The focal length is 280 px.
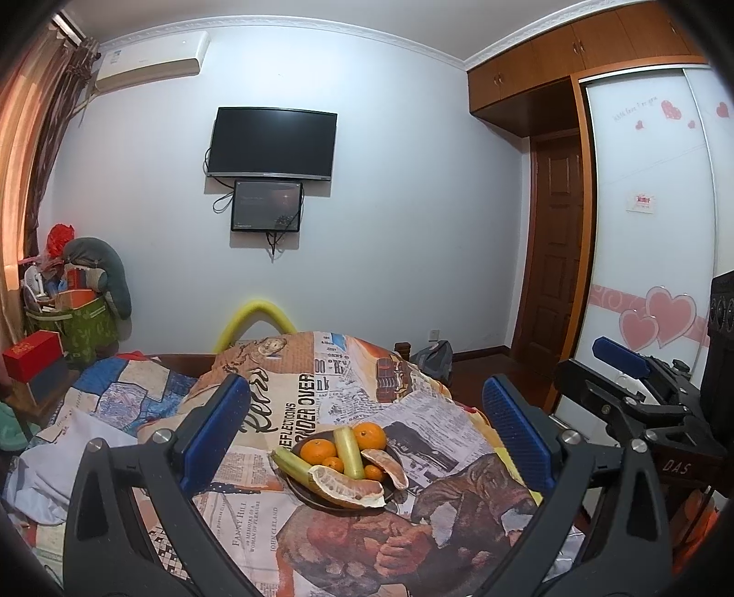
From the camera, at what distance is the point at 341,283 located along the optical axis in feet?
5.831

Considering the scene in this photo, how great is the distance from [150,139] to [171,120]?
0.176 meters

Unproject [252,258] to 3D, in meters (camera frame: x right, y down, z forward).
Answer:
(-0.677, -0.221, 1.551)

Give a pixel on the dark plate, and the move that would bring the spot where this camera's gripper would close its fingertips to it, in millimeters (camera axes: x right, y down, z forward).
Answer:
[294,489], offset (-111, 257, 213)

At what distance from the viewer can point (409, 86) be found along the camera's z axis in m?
1.614

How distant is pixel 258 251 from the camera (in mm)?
1556

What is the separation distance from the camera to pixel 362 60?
145.8 cm

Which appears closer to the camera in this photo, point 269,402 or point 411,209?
point 269,402

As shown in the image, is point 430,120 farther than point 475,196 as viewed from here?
No

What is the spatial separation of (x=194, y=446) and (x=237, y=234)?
164.1cm

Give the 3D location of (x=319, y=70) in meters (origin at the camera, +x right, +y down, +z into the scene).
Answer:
(-0.320, -1.474, 1.392)

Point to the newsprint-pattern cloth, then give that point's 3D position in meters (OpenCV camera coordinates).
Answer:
[294, 400], at (-0.184, 0.259, 0.657)

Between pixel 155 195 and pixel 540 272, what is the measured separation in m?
2.851

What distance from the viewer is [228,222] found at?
145.3 centimetres

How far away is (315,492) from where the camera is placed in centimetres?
33.6

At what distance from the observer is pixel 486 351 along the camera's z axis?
2.382 m

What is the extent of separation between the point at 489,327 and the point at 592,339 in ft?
4.162

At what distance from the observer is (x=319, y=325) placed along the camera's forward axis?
1790 mm

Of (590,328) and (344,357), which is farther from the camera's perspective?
(590,328)
